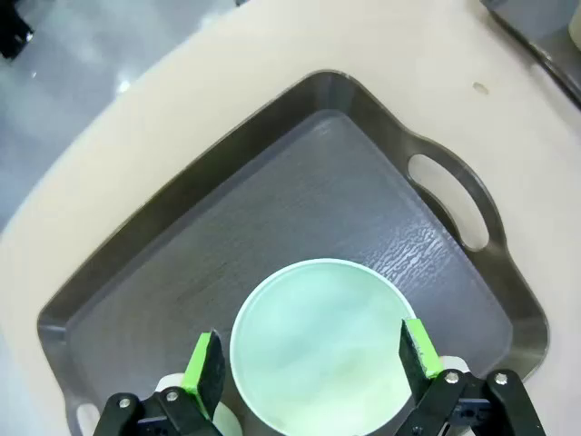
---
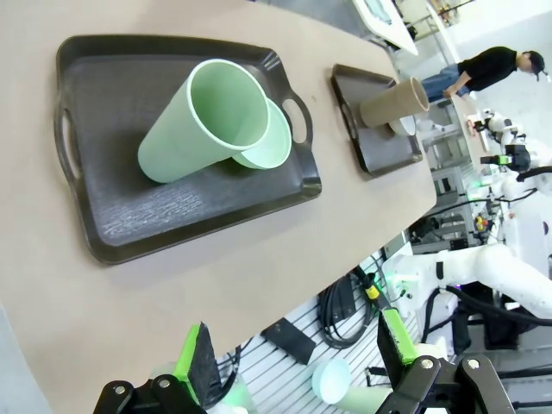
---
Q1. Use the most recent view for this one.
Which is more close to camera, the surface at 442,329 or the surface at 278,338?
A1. The surface at 278,338.

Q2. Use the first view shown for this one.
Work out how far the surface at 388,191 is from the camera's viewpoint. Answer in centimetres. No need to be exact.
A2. 24cm.

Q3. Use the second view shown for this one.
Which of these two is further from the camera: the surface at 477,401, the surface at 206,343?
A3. The surface at 206,343.

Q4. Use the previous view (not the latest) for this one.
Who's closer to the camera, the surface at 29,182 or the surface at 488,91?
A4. The surface at 488,91.

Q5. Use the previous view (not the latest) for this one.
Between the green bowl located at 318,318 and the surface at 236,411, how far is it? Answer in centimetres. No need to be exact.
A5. 10cm.

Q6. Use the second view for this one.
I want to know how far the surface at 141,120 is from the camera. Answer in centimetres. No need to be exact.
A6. 36cm.

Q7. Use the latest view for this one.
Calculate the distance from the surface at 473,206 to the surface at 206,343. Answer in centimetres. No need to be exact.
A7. 249cm.

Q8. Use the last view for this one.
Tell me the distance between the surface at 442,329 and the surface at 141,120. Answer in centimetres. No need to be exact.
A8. 242cm.

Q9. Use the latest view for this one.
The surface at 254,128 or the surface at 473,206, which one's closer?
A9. The surface at 254,128.

